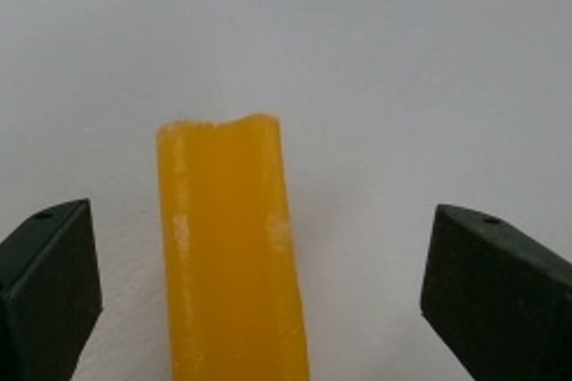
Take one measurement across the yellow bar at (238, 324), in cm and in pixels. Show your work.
Real span ≈ 2.7 cm
Edge pixels: (171, 329), (301, 320)
Span in pixels = √((301 − 171)² + (329 − 320)²) = 130 px
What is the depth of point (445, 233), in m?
0.10
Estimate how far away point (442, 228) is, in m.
0.10
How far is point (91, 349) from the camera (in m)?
0.17
